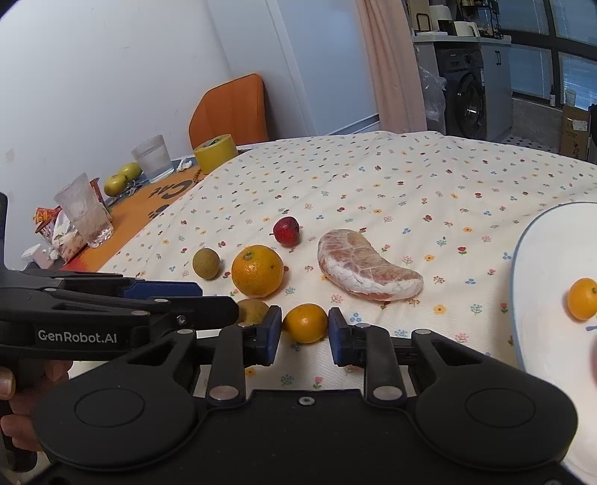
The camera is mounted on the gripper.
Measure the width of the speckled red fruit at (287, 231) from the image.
22 mm
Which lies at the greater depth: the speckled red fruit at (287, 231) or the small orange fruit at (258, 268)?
the speckled red fruit
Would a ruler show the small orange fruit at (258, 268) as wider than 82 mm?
no
